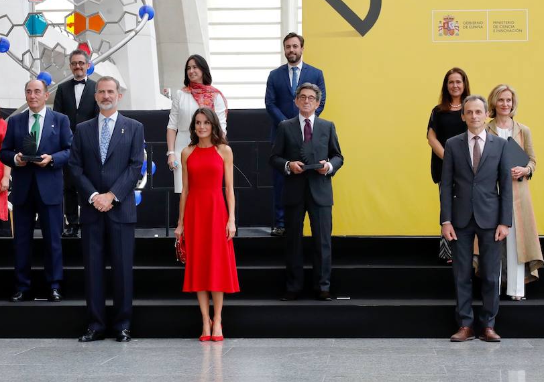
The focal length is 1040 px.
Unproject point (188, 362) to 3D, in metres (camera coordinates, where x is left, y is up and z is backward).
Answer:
(0.52, -1.07, -6.54)

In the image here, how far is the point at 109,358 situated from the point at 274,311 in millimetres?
1580

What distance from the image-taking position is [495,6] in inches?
378

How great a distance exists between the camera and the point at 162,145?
42.7ft

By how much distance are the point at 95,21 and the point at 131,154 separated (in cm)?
553

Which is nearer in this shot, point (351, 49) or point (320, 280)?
point (320, 280)

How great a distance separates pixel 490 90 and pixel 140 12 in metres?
5.84

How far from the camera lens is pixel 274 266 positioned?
8.90 meters

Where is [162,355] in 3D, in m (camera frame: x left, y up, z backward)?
(0.72, -1.08, -6.87)

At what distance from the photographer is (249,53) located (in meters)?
63.5

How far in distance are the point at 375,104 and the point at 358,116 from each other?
7.8 inches

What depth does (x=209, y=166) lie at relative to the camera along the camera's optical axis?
756 cm

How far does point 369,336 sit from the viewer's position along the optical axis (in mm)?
7861

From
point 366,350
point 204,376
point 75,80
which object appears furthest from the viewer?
point 75,80

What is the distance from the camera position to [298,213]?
26.7ft

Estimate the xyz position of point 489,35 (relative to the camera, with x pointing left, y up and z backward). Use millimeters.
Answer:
(-1996, 1427, -9595)

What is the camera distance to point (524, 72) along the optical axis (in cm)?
962

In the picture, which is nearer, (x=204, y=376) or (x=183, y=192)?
(x=204, y=376)

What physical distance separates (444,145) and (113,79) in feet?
8.42

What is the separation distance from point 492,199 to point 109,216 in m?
2.75

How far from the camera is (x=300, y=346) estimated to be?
24.3ft

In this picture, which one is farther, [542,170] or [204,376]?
[542,170]

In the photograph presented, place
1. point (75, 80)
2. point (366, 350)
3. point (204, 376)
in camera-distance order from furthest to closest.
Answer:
point (75, 80) → point (366, 350) → point (204, 376)
